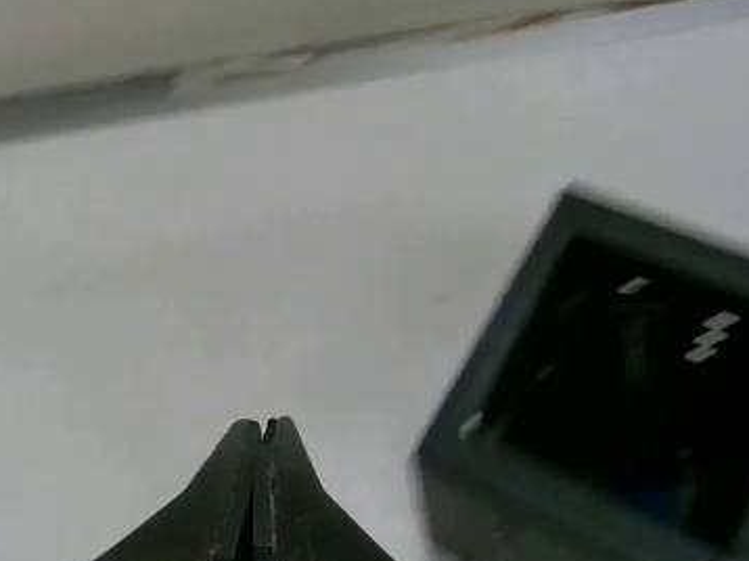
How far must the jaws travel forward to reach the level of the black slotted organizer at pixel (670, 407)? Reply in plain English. I'd say 8.0 cm.
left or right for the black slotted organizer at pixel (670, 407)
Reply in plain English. Right, judging by the image.
